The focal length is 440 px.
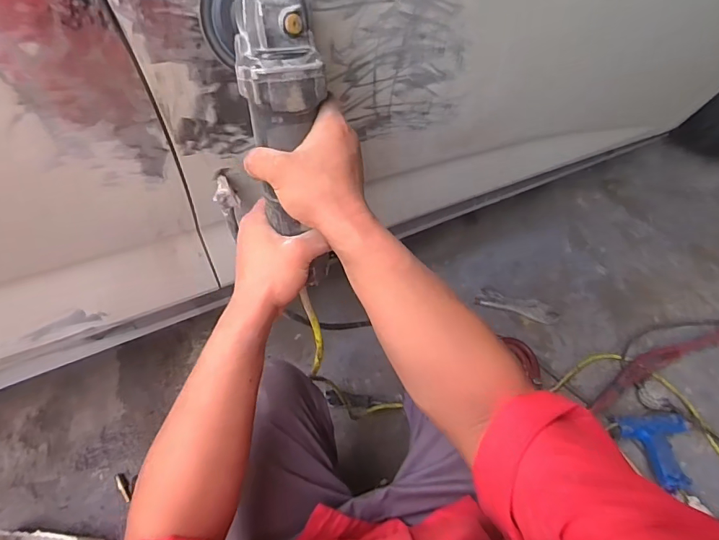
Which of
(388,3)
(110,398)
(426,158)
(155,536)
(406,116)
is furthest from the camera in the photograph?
(110,398)

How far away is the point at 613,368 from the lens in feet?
3.441

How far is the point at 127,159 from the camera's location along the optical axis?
1.530ft

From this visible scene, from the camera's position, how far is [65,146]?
43.1 centimetres

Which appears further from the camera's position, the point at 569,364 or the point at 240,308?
the point at 569,364

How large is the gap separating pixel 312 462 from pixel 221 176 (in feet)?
1.193

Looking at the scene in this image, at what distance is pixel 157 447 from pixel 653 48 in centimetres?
107.2

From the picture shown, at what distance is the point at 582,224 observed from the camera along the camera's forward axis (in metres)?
1.276

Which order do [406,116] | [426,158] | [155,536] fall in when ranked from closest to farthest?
1. [155,536]
2. [406,116]
3. [426,158]

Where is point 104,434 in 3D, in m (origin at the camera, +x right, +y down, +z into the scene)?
(-0.548, 0.353, 0.950)

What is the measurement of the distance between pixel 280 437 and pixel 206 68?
1.305 ft

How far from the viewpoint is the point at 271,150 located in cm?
36.1

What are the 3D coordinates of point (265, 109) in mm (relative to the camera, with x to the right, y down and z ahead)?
(-75, -128, 352)

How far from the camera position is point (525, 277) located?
1.164m

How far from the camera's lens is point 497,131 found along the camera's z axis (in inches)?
31.88

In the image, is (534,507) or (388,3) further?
(388,3)

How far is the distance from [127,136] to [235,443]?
0.320 metres

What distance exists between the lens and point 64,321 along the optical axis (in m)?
0.636

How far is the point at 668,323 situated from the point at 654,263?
0.578ft

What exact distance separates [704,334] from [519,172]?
66.9 centimetres

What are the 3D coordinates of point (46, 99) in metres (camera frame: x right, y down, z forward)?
(-0.274, -0.149, 0.387)

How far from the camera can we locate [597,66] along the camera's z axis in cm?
85.3

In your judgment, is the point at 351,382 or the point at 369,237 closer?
the point at 369,237
